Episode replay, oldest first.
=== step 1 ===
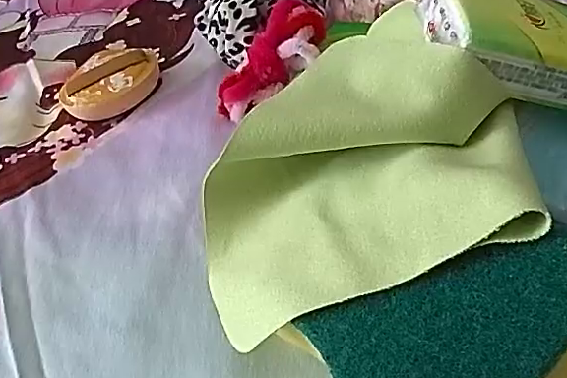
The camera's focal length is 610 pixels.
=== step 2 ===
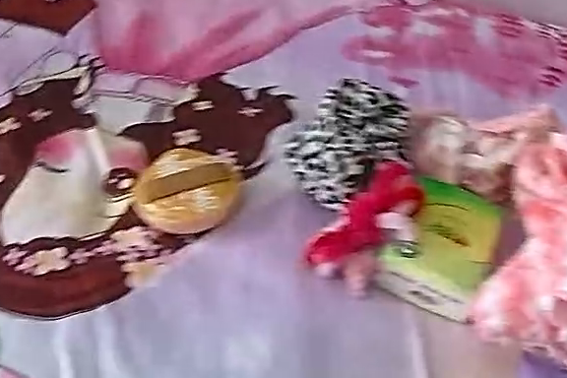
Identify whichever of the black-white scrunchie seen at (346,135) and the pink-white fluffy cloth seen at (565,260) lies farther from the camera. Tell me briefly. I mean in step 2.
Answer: The black-white scrunchie is farther.
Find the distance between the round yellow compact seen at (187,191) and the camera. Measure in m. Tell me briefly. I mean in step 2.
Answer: Its depth is about 0.282 metres.
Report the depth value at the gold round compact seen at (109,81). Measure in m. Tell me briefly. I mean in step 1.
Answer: 0.274 metres.
